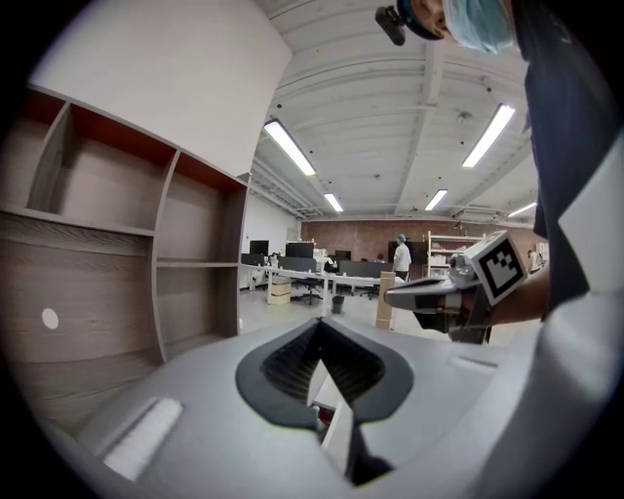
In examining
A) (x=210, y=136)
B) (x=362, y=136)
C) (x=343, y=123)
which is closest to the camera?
(x=210, y=136)

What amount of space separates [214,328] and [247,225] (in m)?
3.503

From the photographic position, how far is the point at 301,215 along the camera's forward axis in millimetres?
5266

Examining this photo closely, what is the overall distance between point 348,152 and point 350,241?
313.4 centimetres

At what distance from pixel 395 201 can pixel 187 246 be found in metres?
4.701

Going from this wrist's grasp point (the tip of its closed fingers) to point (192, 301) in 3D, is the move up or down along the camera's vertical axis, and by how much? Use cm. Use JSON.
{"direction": "down", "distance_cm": 13.1}

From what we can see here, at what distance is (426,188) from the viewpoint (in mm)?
2939

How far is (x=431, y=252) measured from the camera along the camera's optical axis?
3.806 meters

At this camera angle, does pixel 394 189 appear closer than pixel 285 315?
No

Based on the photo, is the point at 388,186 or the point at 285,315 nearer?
the point at 285,315

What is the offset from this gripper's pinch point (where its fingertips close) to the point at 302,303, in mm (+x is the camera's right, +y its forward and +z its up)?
(-251, 2892, -1139)

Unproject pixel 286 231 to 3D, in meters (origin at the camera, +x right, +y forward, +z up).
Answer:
(-0.977, 5.050, 0.567)

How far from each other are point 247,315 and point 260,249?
56.18 inches

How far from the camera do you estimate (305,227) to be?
220.61 inches

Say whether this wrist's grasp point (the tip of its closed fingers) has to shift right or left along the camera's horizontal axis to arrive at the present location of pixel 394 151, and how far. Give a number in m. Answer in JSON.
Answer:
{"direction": "right", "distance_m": 1.346}

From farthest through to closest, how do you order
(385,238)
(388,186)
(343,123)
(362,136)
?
(385,238), (388,186), (362,136), (343,123)

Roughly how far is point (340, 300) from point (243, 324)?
1.703 meters

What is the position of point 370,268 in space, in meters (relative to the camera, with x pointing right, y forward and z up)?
(0.862, 2.135, -0.317)

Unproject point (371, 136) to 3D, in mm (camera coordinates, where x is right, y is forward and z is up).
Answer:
(874, 1830, 1680)

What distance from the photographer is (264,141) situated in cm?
204.8

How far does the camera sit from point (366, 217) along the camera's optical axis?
15.820 feet

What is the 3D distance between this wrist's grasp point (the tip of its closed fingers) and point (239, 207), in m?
0.490

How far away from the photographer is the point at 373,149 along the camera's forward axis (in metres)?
2.097

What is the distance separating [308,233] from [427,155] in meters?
4.350

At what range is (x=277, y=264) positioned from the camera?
291.2cm

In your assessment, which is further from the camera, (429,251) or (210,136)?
(429,251)

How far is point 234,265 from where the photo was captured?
17.08 inches
